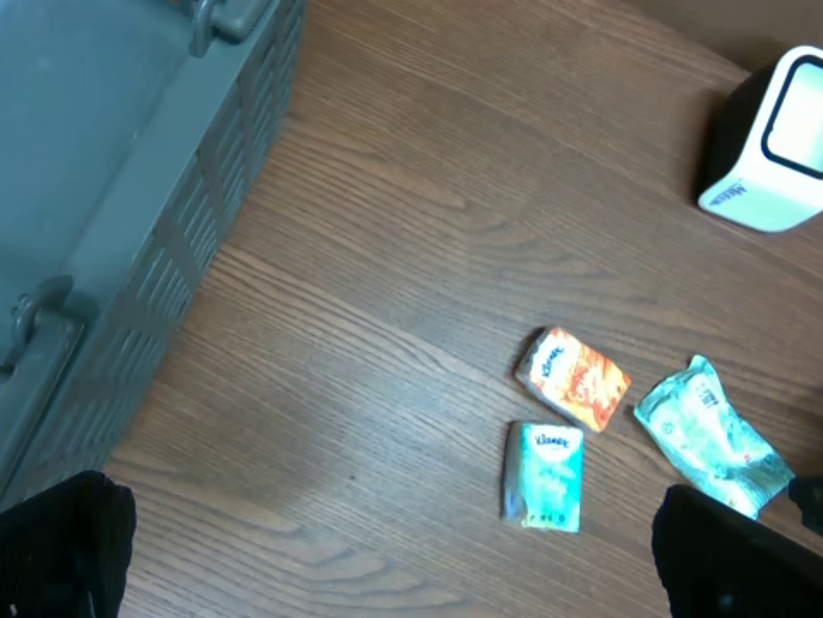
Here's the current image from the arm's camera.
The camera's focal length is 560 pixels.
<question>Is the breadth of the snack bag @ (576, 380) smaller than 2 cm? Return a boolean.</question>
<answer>False</answer>
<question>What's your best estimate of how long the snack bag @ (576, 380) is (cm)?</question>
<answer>7.9 cm.</answer>
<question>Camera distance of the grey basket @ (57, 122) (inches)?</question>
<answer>15.5 in.</answer>
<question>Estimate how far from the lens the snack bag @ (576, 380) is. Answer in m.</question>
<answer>0.421 m.</answer>
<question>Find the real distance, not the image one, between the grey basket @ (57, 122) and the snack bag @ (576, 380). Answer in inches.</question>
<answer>16.7 in.</answer>
